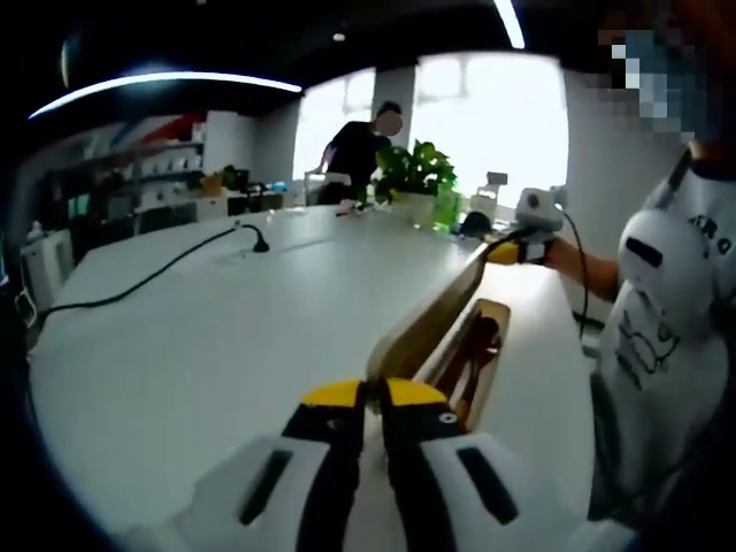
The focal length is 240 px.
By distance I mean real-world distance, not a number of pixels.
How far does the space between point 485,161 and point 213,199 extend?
119.79 inches

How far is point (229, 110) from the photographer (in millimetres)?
3536

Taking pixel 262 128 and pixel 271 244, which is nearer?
pixel 271 244

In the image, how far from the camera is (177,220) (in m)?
2.863

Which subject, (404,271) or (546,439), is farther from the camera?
(404,271)

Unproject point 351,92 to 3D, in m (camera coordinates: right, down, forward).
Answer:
(-0.358, -2.724, 2.863)

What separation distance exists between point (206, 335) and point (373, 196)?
93.8 cm

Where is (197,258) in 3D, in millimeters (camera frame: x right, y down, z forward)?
(-378, -33, 410)

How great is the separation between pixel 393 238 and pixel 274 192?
294.3 cm

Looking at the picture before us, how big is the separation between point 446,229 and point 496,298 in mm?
553

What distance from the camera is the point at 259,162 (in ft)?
14.916

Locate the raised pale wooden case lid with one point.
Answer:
(431, 316)

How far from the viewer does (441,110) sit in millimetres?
2248

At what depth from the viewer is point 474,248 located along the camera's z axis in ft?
2.227

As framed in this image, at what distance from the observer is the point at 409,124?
250.6cm

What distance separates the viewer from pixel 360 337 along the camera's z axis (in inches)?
9.54

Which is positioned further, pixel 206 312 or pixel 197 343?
pixel 206 312

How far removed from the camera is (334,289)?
0.342m
